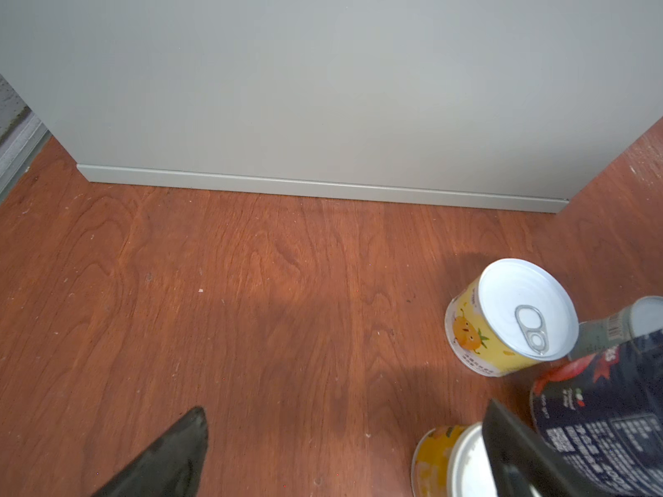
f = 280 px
The depth of point [386, 236] is 29.8 cm.
The depth of point [283, 295] is 25.8 cm.
The depth of point [540, 326] is 19.4 cm.
